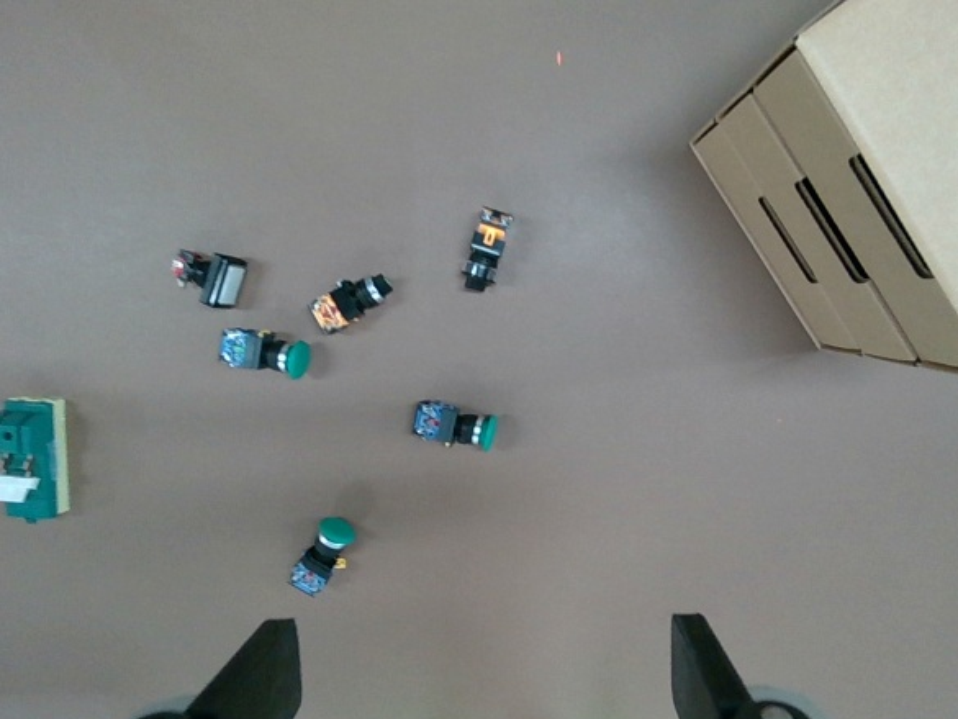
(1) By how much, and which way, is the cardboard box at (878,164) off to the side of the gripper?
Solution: Laterally, the cardboard box at (878,164) lies away from the gripper tips by 8.6 in to the right.
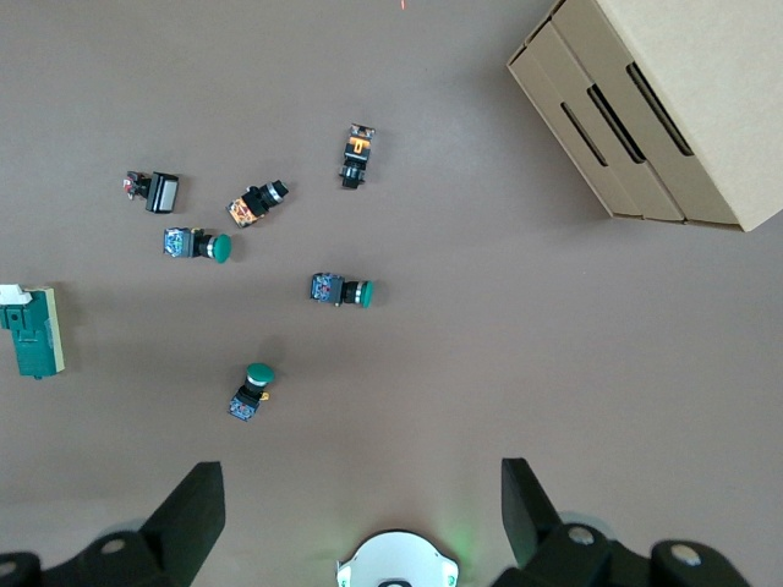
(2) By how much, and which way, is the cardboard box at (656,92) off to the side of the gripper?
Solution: Laterally, the cardboard box at (656,92) lies away from the gripper tips by 8.5 in to the right.
